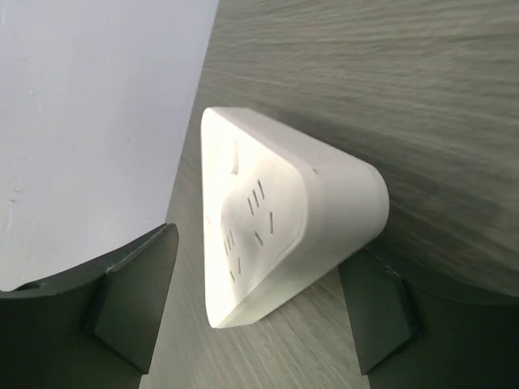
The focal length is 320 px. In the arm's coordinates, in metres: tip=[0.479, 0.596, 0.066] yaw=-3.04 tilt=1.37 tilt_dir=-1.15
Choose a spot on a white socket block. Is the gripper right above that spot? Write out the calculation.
White socket block: pixel (293, 204)
Where the gripper would land: (254, 232)
Gap right in the image ≈ 0.052 m
Gap up in the image ≈ -0.002 m
Image right, in the arm's axes = (cos(yaw), sin(yaw)) = (cos(-3.04), sin(-3.04)) = (-0.995, -0.101)
Image up, in the arm's axes = (-sin(yaw), cos(yaw)) = (0.101, -0.995)
Move = gap right × image right + gap up × image up = 0.052 × (-0.995, -0.101) + (-0.002) × (0.101, -0.995) = (-0.052, -0.003) m
Goal = tip + move = (0.479, 0.596) + (-0.052, -0.003) = (0.427, 0.593) m
Distance to move = √((-0.052)² + (-0.003)²) = 0.052 m
Lined up (within 0.02 m)? 0.052 ≥ 0.02, so no
